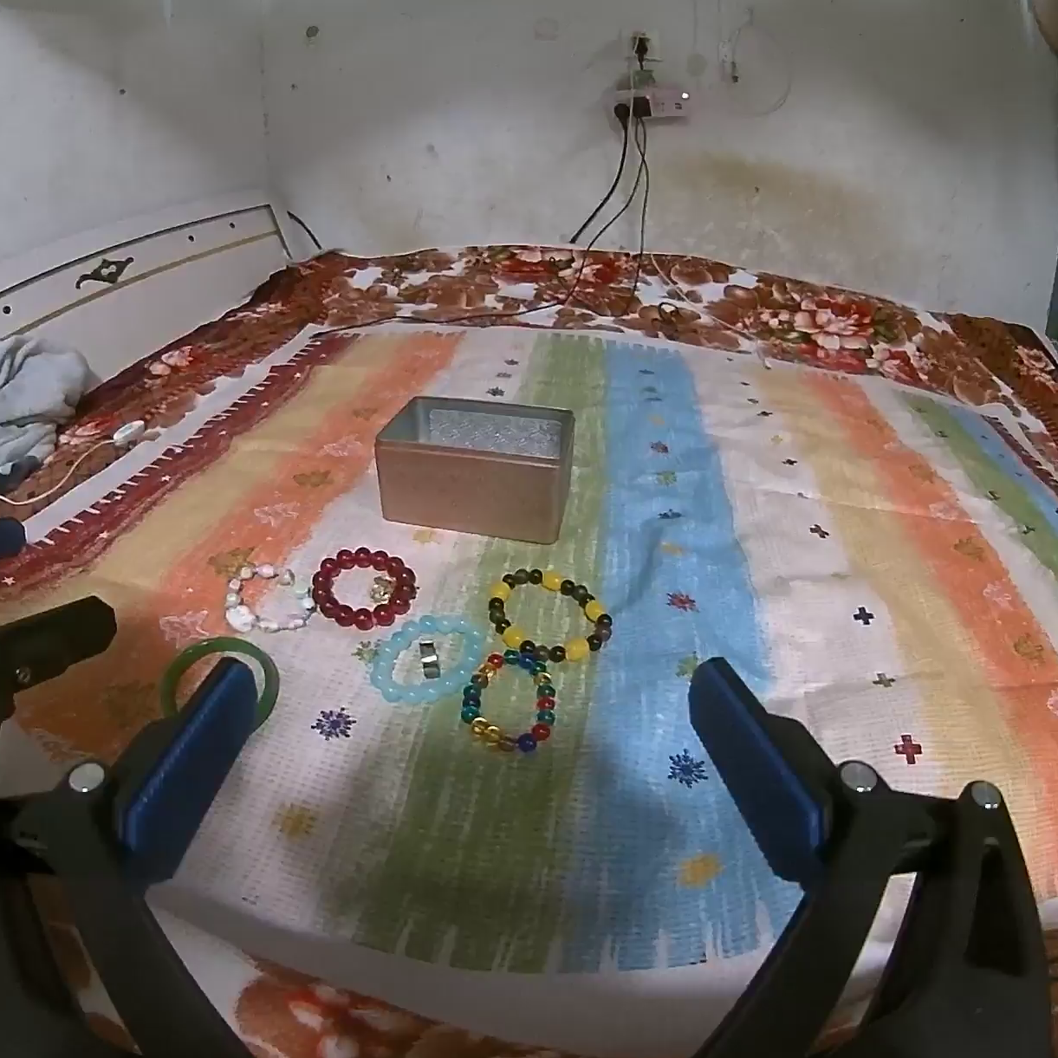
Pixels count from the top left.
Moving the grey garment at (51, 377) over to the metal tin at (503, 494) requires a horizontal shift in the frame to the right.
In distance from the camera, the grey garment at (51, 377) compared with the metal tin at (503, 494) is farther.
